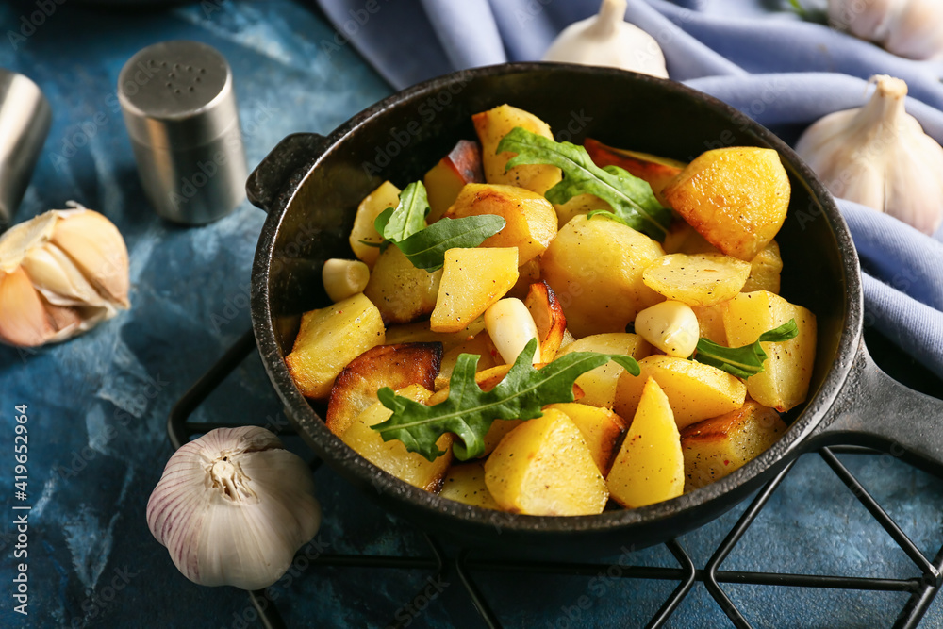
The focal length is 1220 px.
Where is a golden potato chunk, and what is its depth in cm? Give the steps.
Pixel: (683, 388)
Edges: (617, 385), (745, 394)
Apparent span = √((745 - 617)² + (394 - 385)²) = 128 px
Actual span ≈ 4.2 cm
Depth = focal length · actual span / apparent span = 1220 · 4.2 / 128 = 40.0 cm
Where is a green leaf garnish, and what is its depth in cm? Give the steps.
Pixel: (488, 405)
Edges: (383, 435), (632, 357)
Apparent span = √((632 - 383)² + (435 - 357)²) = 261 px
Actual span ≈ 8.1 cm
Depth = focal length · actual span / apparent span = 1220 · 8.1 / 261 = 37.9 cm
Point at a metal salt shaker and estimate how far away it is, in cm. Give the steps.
Pixel: (184, 129)
Edges: (163, 42), (206, 222)
Apparent span = √((206 - 163)² + (222 - 42)²) = 185 px
Actual span ≈ 8.0 cm
Depth = focal length · actual span / apparent span = 1220 · 8.0 / 185 = 52.8 cm
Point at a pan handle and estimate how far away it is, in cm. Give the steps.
Pixel: (283, 168)
Edges: (249, 202), (317, 134)
Apparent span = √((317 - 249)² + (202 - 134)²) = 96 px
Actual span ≈ 3.5 cm
Depth = focal length · actual span / apparent span = 1220 · 3.5 / 96 = 44.5 cm
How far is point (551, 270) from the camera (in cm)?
42.6
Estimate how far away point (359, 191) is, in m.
0.47
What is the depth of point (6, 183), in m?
0.54
